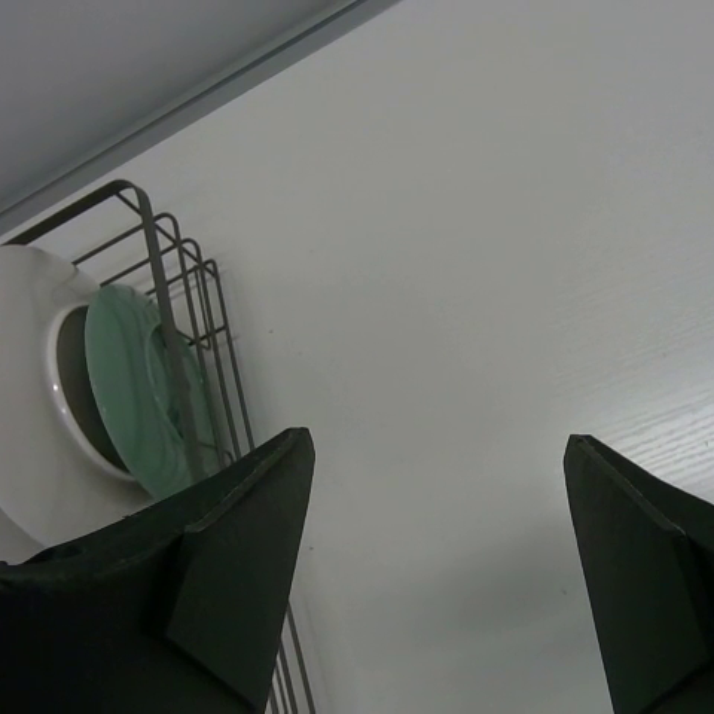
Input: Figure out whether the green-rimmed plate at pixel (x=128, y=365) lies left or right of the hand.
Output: left
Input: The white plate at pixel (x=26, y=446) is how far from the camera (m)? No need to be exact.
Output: 0.29
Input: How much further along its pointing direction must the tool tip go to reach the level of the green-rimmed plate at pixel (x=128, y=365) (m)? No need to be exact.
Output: 0.14
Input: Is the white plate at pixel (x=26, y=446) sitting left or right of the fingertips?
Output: left
